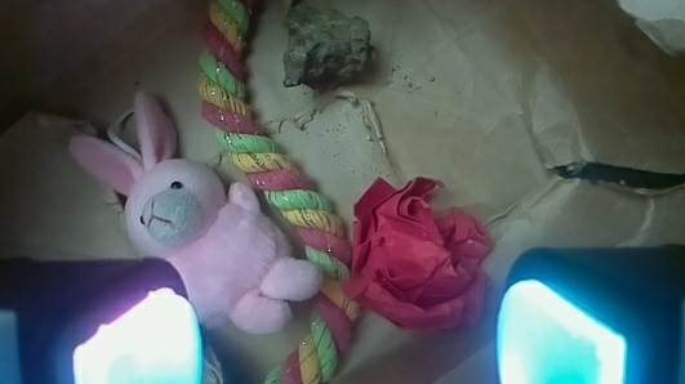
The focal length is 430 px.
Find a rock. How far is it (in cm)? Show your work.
Pixel: (325, 47)
Endpoints: (288, 44), (373, 48)
Apparent size = √((373 - 288)² + (48 - 44)²) = 85 px
Real size ≈ 3.5 cm
Distance = focal length · real size / apparent size = 430 · 3.5 / 85 = 17.7 cm
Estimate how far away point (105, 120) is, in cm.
19.1
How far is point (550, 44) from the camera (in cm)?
16.7
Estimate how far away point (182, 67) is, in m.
0.194
